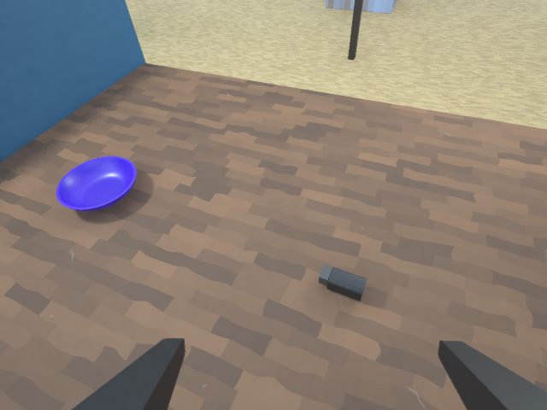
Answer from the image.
Input: Looking at this photo, would you say the plug seen at <343, 282> is nearer to the camera than the spot at <467, 64>? Reply YES or NO.
Output: YES
Input: What's the camera's distance to the spot at <353, 81>? Report lengths in inches.
Output: 78.7
Input: Is the gap between the camera and the bowl seen at <97, 184> smaller than 40 in? Reply YES or NO.
Output: YES
Input: Given the spot at <175, 248> and the spot at <225, 157>, return the one closer to the camera.
Output: spot at <175, 248>
Input: Depth-wise, which is further back, the spot at <319, 158> or the spot at <116, 336>?
Output: spot at <319, 158>
Input: Depth estimate for the spot at <303, 331>, please. Report lengths in inches.
Output: 11.5
Input: What distance is there between the plug seen at <343, 282> and the bowl seen at <97, 184>? Report lengths in inches.
Output: 13.1
